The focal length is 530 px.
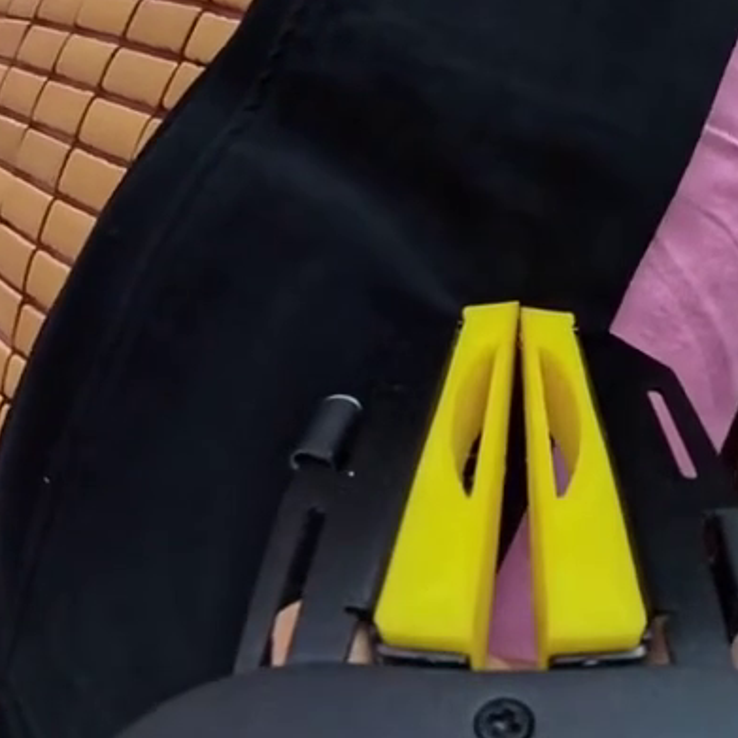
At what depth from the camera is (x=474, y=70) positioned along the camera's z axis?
0.151 metres

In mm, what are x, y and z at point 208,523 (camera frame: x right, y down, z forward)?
(-61, 57, 195)

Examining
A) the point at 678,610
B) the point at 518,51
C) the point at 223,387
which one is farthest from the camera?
the point at 223,387

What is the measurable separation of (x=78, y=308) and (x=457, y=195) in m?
0.154

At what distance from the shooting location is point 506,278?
158mm

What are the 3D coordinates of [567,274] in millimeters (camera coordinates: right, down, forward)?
(60, -29, 153)

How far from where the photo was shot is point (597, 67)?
0.460 ft

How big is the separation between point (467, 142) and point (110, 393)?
16.0 cm

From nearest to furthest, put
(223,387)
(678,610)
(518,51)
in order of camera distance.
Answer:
(678,610)
(518,51)
(223,387)

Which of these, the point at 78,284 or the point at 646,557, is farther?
the point at 78,284

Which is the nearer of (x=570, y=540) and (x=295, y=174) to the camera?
(x=570, y=540)

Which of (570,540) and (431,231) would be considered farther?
(431,231)

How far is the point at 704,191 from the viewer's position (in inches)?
5.73

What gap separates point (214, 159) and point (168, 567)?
0.152 metres

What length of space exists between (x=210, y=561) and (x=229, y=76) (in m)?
0.176

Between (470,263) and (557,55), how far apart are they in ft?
0.243

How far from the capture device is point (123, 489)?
8.04 inches

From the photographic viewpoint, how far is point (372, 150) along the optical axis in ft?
0.535

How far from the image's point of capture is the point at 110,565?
0.210 meters

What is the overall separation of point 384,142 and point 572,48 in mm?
69

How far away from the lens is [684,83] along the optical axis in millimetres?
135

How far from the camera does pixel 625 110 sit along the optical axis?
141mm

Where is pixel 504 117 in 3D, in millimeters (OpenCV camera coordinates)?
(40, -78, 150)
